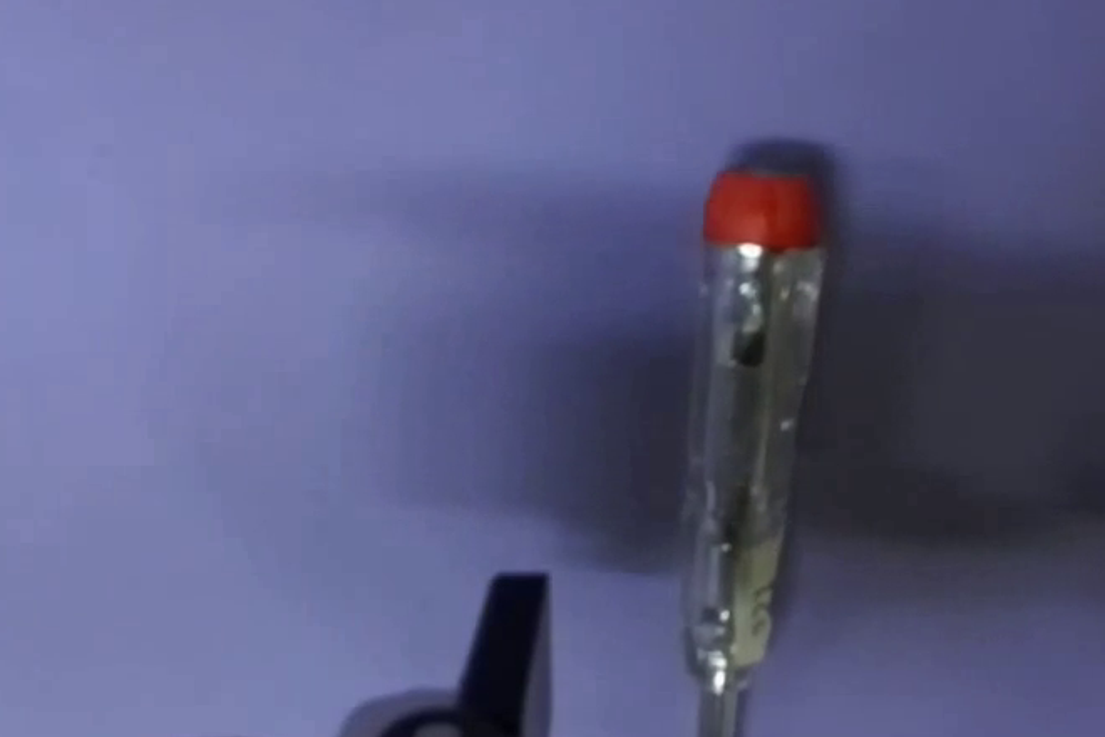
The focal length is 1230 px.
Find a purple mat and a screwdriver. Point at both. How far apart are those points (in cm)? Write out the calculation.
Purple mat: pixel (81, 297), depth ~ 17.5 cm
Screwdriver: pixel (757, 427), depth ~ 16.8 cm
Offset in the image plane ~ 9.7 cm
Depth offset = 17.5 - 16.8 = 0.7 cm
Total distance = sqrt(offset in the image plane**2 + depth offset**2) = sqrt(9.7**2 + 0.7**2) = 9.7 cm
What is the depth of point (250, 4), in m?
0.162
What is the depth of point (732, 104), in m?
0.166
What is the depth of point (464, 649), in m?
0.194
